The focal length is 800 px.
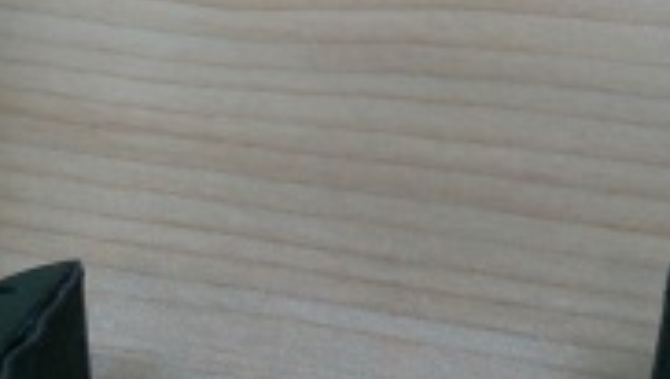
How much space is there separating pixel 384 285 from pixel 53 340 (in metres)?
0.050

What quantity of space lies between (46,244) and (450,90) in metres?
0.069

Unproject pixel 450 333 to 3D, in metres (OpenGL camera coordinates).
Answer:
(0.016, -0.020, -0.110)

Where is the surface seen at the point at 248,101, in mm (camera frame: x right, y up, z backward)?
(-14, 14, -132)

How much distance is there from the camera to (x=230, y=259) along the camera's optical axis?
116mm

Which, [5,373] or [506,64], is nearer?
[5,373]

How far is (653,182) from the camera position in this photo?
125 mm

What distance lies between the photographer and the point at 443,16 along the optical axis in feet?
0.473

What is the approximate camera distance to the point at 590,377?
0.353 feet

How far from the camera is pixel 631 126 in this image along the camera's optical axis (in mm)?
131

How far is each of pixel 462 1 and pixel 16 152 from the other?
81 mm

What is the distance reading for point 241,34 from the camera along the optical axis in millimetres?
140

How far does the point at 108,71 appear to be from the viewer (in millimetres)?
135

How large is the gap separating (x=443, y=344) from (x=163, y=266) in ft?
0.135

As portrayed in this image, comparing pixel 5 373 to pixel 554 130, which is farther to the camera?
pixel 554 130

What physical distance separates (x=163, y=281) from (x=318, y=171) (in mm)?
29

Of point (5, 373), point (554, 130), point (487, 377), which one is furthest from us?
point (554, 130)

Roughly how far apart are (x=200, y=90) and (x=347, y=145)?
0.026m

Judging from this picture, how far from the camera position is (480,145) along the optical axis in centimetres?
12.8

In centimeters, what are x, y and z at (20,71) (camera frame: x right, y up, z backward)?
(-5.3, 2.0, -13.4)

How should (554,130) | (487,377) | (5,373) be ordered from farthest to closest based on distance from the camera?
(554,130) > (487,377) > (5,373)

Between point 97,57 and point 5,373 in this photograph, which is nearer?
point 5,373

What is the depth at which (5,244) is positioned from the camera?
0.117 metres
